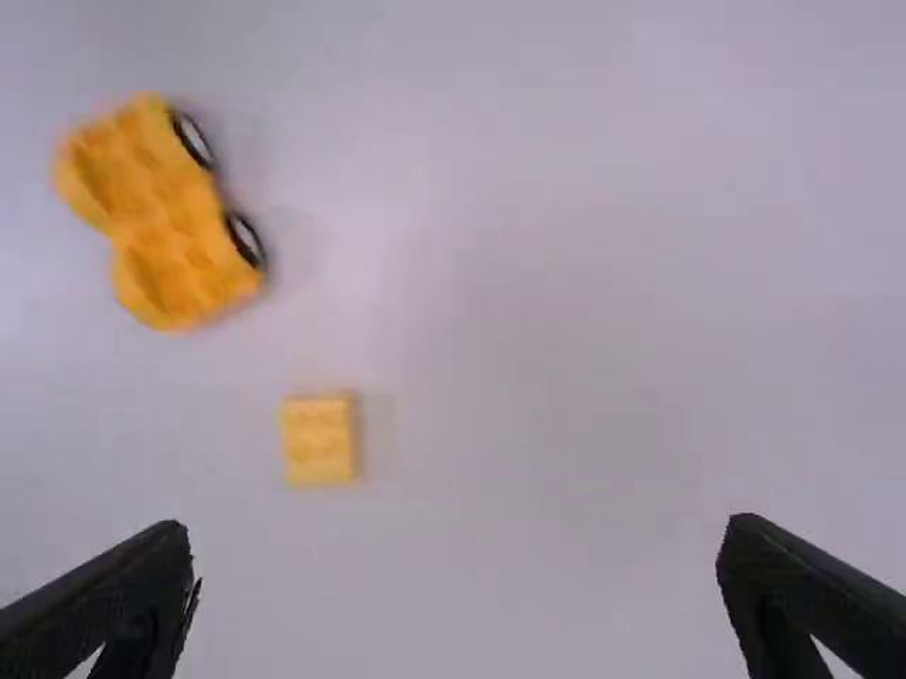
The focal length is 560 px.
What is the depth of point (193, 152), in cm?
23.5
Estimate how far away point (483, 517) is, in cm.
28.4
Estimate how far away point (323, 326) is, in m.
0.270
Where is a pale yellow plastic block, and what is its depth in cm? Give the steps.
Pixel: (319, 423)
Opposite edges: (317, 397), (319, 484)
Span in pixels = √((319 − 317)² + (484 − 397)²) = 87 px
True span ≈ 4.2 cm
Depth = focal length × true span ÷ span in pixels = 560 × 4.2 ÷ 87 = 27.0 cm
